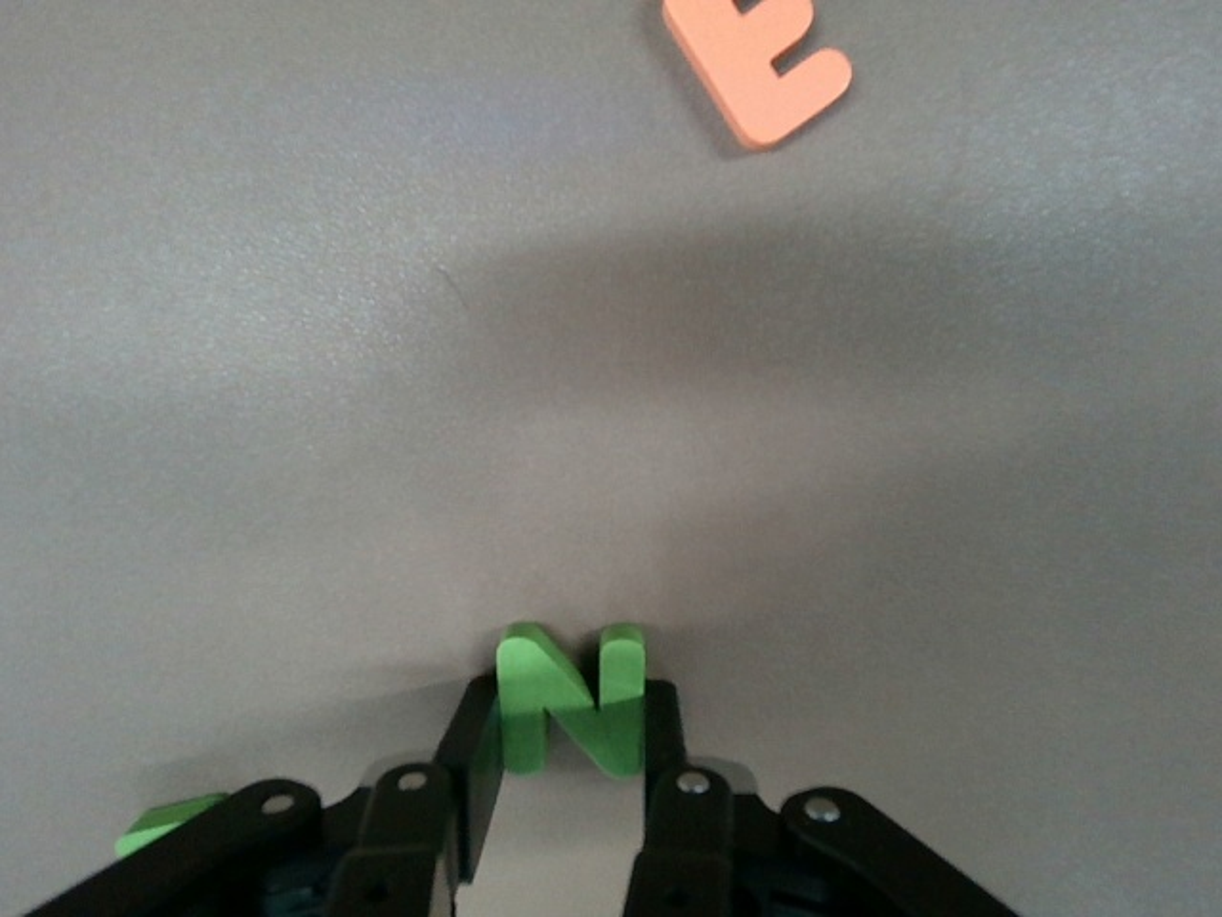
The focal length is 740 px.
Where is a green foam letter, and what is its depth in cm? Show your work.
Pixel: (541, 682)
Opposite edges: (500, 698), (641, 701)
Size in the image = √((641 − 500)² + (701 − 698)²) = 141 px
Actual size ≈ 2.8 cm
Depth = focal length × actual size / size in the image = 740 × 2.8 / 141 = 14.7 cm
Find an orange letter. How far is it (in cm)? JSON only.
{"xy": [732, 46], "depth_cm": 12.2}
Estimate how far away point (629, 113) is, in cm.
13.2
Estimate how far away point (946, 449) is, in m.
0.14
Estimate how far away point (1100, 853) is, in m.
0.17
